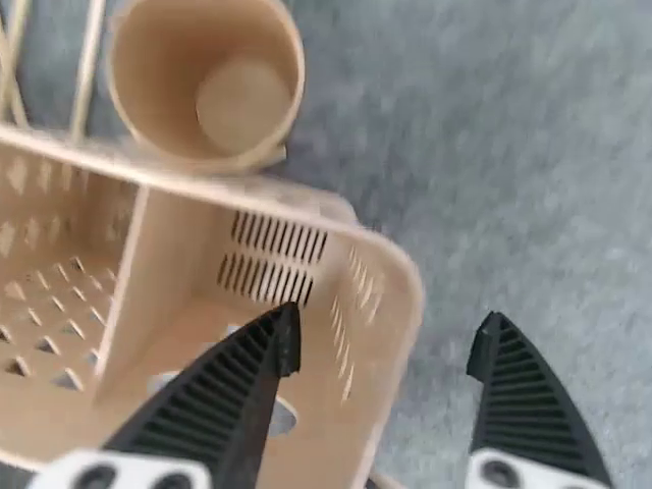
Let me check the distance from the spot at (29,89) to the spot at (151,426). Give it in millimeters. Roughly is fine. 249 mm
Let me check the distance from the spot at (442,179) to the spot at (200,445). Give it in millimeters. Roughly is fine. 210 mm
Let me check the distance from the spot at (228,460) to the spot at (409,53). Give it in millimeters. Roughly is fine. 234 mm
distance camera the spot at (442,179)
Give it in millimeters. Roughly is fine. 261 mm
Checking: how far is the spot at (200,445) from my camera right now? Give it in millimeters. Roughly is fine. 83 mm
